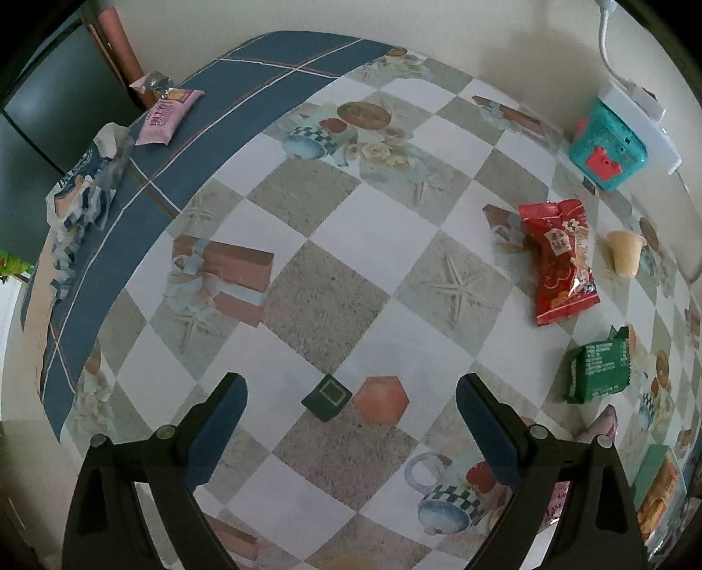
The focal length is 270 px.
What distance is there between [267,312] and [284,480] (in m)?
0.108

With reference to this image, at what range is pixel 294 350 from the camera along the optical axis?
158mm

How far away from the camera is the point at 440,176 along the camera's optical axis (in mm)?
187

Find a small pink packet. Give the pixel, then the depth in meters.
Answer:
(165,116), 0.193 meters

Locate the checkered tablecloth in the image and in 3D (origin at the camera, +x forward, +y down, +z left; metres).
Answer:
(325, 303), at (0.164, 0.001, 0.015)

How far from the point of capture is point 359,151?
195 mm

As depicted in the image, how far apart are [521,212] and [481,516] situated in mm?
208

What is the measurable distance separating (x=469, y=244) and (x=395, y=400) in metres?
0.115

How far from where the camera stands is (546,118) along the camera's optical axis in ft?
0.706

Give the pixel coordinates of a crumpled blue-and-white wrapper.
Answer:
(84,193)

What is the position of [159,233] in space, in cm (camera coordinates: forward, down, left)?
(18.2, -5.8, 16.3)

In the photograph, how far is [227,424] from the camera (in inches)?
3.44

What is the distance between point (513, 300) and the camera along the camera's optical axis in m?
0.161

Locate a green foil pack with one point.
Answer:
(599, 373)

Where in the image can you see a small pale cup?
(625,252)

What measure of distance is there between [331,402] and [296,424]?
2.5 centimetres

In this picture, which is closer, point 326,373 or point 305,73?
point 326,373

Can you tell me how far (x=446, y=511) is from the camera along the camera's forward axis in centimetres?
12.7

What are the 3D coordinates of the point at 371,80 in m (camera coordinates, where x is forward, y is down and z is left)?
(0.226, -0.248, -0.024)

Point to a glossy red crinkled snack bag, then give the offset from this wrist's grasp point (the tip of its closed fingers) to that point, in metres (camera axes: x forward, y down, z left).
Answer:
(562, 259), offset (0.002, -0.062, -0.137)

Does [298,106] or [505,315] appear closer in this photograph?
[505,315]

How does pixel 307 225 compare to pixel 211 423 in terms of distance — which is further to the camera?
pixel 307 225

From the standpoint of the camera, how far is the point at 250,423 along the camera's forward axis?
0.146m
